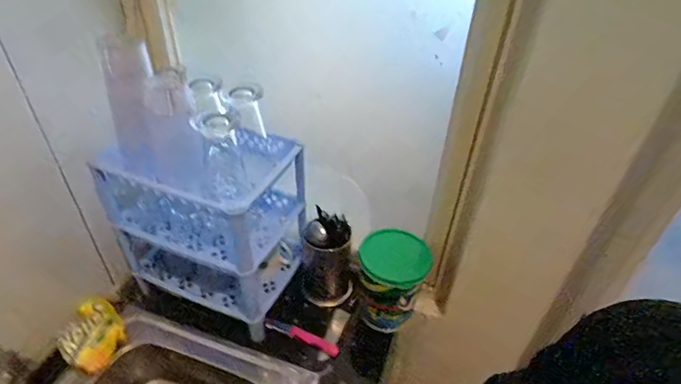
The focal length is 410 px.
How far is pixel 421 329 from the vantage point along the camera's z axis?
0.908 meters

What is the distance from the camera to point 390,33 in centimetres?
64.5

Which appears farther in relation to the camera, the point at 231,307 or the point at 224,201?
the point at 231,307

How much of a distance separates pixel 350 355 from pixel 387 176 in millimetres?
382

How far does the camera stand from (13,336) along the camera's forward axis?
2.664 feet

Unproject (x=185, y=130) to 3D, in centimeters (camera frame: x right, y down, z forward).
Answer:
(-24.7, -9.7, 65.5)

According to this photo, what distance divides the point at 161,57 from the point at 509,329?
88.5cm

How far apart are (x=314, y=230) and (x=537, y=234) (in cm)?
40.6

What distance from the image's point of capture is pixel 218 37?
820 mm

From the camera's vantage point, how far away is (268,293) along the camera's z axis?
2.851 feet

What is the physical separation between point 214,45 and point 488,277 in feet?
2.386

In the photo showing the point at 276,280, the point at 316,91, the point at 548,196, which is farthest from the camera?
the point at 276,280

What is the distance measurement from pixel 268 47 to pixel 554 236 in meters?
0.625

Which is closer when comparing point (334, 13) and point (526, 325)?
point (334, 13)

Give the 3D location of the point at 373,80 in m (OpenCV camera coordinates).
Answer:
(0.057, -0.194, 0.718)

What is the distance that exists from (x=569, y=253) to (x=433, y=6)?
48.0 centimetres

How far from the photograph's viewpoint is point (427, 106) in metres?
0.720

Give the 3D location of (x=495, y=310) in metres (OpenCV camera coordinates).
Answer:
(0.318, 0.241, 0.840)

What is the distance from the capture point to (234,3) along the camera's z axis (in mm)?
763

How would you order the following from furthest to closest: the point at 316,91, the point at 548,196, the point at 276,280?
the point at 276,280 > the point at 316,91 > the point at 548,196

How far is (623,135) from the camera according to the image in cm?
53.7

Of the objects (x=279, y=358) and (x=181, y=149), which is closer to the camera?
(x=181, y=149)

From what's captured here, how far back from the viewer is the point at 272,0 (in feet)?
2.390
